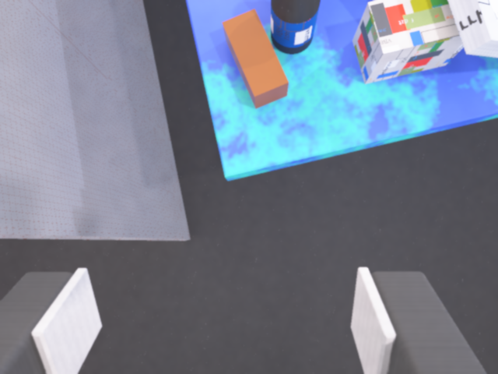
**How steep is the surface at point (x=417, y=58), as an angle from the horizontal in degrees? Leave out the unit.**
90

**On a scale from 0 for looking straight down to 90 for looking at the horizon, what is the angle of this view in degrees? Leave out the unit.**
9

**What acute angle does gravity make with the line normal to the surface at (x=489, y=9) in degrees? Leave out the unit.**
31

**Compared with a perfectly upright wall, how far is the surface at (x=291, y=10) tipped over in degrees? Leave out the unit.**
30

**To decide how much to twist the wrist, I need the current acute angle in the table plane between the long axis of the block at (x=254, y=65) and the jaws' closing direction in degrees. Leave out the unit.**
68

